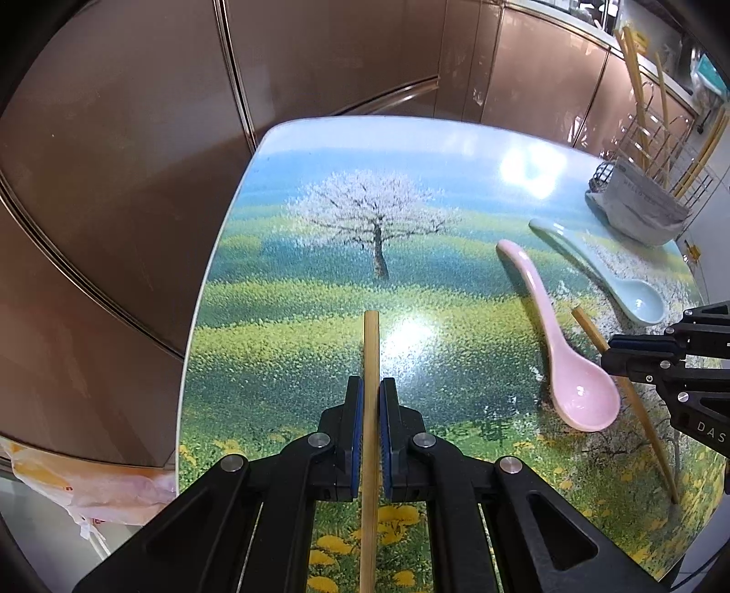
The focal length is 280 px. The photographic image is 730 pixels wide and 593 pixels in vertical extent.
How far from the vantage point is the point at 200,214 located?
11.10 inches

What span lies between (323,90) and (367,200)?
26.3 cm

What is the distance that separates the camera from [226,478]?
0.196 feet

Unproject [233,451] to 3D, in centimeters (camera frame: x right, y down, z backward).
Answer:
(-7.5, 7.7, -12.7)

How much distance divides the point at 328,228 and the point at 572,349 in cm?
19.5

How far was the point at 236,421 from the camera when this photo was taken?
13.5 centimetres

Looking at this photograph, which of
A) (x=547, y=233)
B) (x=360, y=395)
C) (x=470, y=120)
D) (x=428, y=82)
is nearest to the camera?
(x=360, y=395)

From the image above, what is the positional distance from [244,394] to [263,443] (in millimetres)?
29

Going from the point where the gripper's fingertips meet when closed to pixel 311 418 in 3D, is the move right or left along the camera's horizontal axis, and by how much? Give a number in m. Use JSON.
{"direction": "left", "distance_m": 0.031}

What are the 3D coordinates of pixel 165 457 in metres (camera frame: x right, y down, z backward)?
(-0.430, 0.308, -0.411)

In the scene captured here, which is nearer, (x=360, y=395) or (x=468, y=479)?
(x=468, y=479)

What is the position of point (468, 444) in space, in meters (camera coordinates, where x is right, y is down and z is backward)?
(0.052, 0.071, -0.131)

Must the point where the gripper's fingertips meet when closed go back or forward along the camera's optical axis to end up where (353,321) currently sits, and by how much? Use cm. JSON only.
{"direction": "forward", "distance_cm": 3.4}

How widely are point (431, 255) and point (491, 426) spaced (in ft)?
0.384

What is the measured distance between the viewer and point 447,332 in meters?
0.162

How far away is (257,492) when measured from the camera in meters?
0.063

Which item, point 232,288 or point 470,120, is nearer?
point 232,288

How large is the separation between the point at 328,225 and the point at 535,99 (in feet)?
4.076

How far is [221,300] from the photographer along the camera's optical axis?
0.555ft

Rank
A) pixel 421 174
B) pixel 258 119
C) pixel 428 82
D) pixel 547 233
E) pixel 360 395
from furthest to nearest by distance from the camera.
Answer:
pixel 428 82 → pixel 258 119 → pixel 421 174 → pixel 547 233 → pixel 360 395

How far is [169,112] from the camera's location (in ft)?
0.552

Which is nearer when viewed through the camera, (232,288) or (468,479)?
(468,479)

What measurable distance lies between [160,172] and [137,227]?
63mm

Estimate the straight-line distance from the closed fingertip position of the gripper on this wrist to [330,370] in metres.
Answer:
0.030

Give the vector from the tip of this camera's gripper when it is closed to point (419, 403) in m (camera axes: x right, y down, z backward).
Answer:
(0.026, 0.014, -0.012)

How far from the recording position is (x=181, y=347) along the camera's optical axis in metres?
0.357

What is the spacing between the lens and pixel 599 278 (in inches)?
7.26
